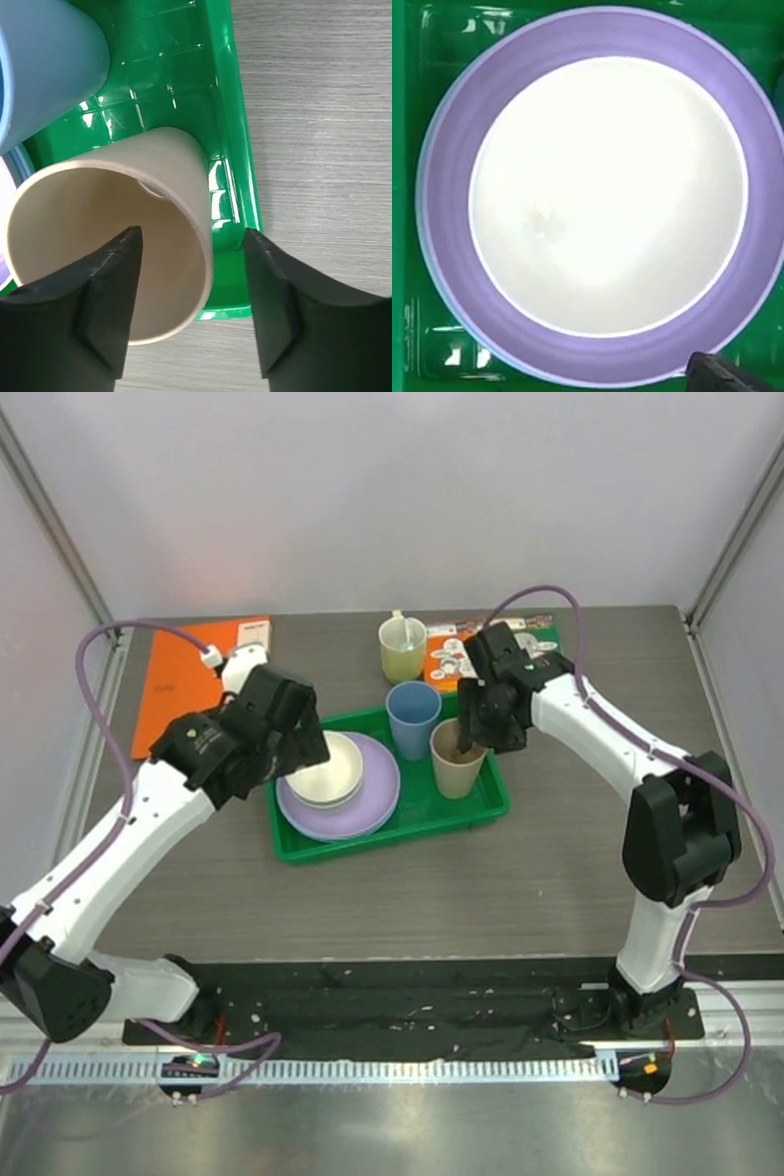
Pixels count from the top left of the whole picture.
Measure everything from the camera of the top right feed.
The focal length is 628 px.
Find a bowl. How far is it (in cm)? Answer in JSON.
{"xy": [609, 198], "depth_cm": 35.4}
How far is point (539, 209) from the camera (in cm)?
34.7
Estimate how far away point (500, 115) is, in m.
0.33
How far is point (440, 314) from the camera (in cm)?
36.5
